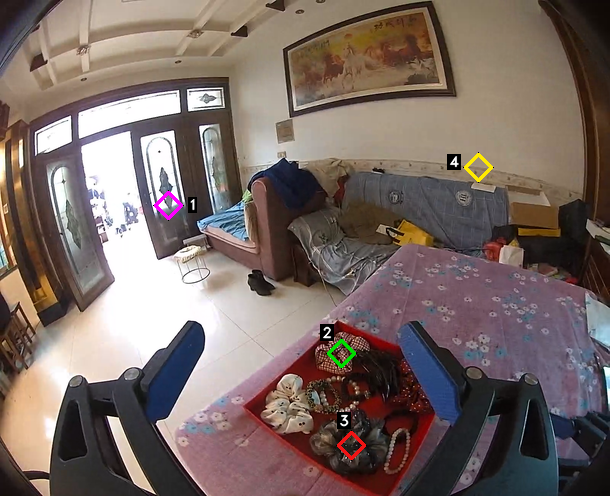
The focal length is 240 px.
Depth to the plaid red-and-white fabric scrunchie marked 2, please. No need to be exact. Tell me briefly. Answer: Roughly 0.4 metres from the viewpoint.
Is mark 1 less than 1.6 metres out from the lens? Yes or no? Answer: No.
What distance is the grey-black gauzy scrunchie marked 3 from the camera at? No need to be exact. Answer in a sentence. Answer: That's 0.2 metres.
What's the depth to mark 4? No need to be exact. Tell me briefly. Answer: 1.4 metres from the camera.
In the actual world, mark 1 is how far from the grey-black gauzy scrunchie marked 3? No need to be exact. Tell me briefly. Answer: Close to 3.5 metres.
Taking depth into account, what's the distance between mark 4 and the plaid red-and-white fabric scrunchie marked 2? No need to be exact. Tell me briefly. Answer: Around 1.8 metres, point to point.
